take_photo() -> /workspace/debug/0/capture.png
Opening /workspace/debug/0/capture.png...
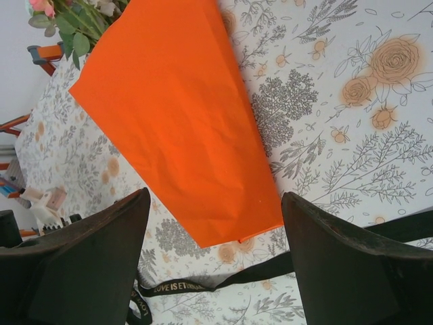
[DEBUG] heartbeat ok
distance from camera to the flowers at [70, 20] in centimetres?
It's about 44.6 cm away.

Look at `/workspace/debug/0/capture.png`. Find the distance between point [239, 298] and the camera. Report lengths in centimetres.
Somewhere near 39.8 cm.

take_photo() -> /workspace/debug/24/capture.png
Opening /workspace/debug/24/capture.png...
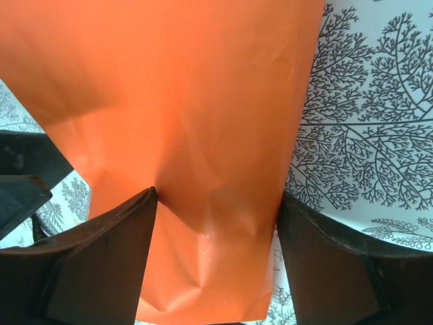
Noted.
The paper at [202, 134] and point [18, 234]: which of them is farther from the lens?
Point [18, 234] is deeper.

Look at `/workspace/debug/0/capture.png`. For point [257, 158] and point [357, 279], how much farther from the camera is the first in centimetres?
26.2 cm, approximately.

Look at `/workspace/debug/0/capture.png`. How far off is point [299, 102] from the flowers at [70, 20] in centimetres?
The distance is about 40.6 cm.

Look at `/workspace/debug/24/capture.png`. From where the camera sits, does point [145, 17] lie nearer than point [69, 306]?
no

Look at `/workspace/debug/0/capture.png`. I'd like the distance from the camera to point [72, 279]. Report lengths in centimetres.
Depth: 7.0 cm.

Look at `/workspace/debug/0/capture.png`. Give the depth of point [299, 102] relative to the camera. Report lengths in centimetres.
Somewhere near 32.0 cm.

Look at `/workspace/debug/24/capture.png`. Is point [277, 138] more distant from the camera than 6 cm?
yes

